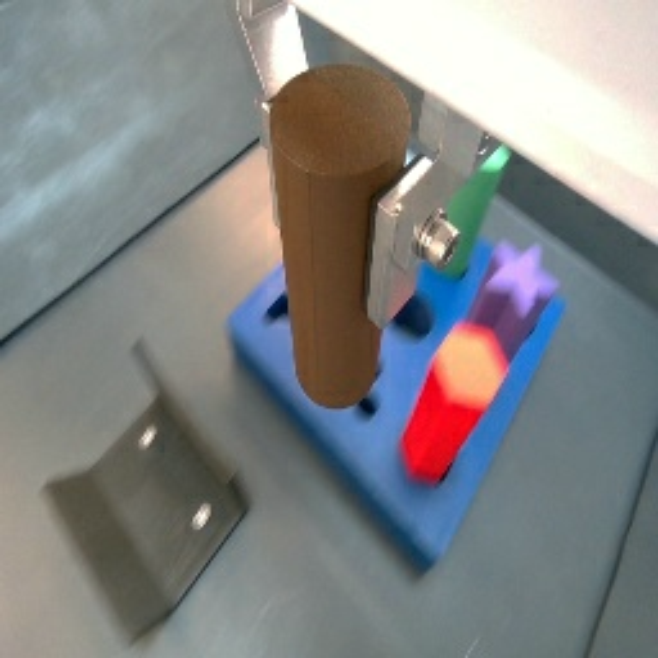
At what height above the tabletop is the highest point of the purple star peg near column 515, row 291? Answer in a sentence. The top of the purple star peg near column 515, row 291 is 15.0 centimeters above the tabletop.
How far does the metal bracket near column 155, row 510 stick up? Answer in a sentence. The metal bracket near column 155, row 510 rises 4.8 centimeters from the tabletop.
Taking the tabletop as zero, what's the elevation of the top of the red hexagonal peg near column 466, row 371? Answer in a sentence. The top of the red hexagonal peg near column 466, row 371 is 15.1 centimeters above the tabletop.
